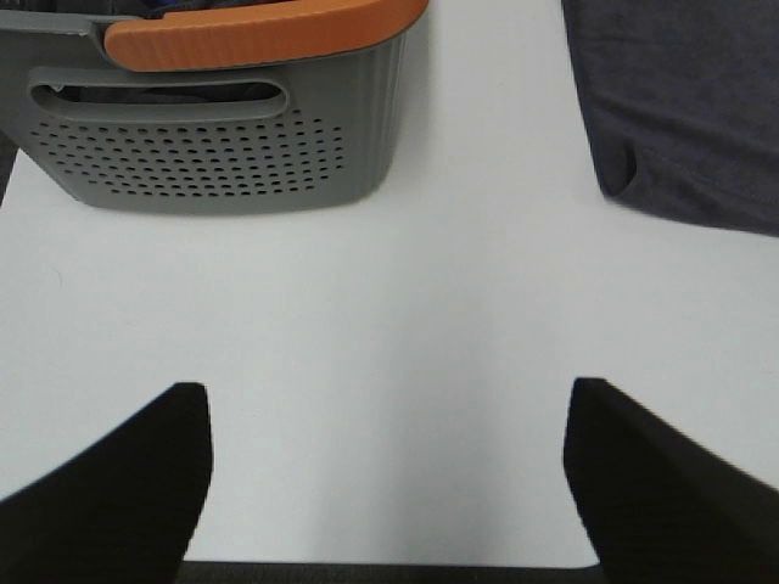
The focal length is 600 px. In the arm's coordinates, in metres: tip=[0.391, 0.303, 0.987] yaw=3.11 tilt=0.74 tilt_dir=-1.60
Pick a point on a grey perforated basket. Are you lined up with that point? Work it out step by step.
Grey perforated basket: pixel (307, 146)
Going straight down, the gripper lands at: (376, 476)
Offset right in the picture ≈ -0.043 m
Offset up in the picture ≈ 0.177 m
Picture right, in the arm's axes = (cos(yaw), sin(yaw)) = (cos(3.11), sin(3.11)) = (-1.000, 0.032)
Picture up, in the arm's axes = (-sin(yaw), cos(yaw)) = (-0.032, -1.000)
Move = offset right × picture right + offset up × picture up = -0.043 × (-1.000, 0.032) + 0.177 × (-0.032, -1.000) = (0.037, -0.178) m
Target = tip + move = (0.391, 0.303) + (0.037, -0.178) = (0.428, 0.125) m
Length of the move = √(0.037² + (-0.178)²) = 0.182 m
Lined up (within 0.02 m)? 0.182 ≥ 0.02, so no
